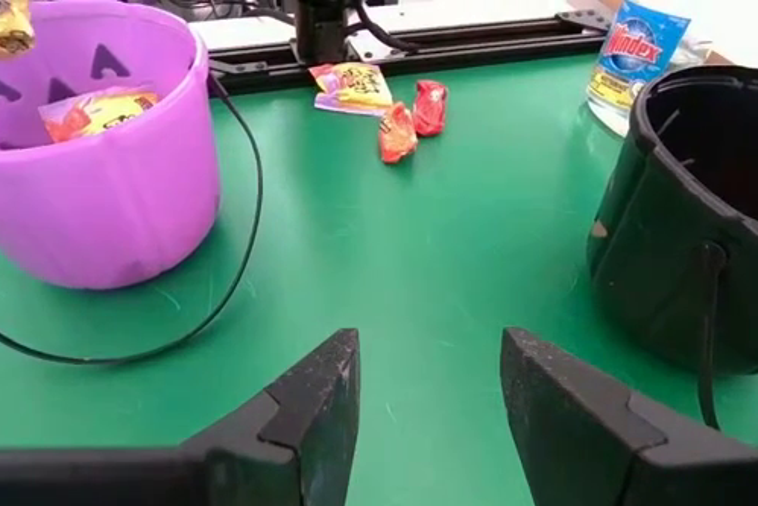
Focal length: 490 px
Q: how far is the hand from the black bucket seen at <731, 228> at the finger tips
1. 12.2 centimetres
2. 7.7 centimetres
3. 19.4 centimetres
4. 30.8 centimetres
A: 3
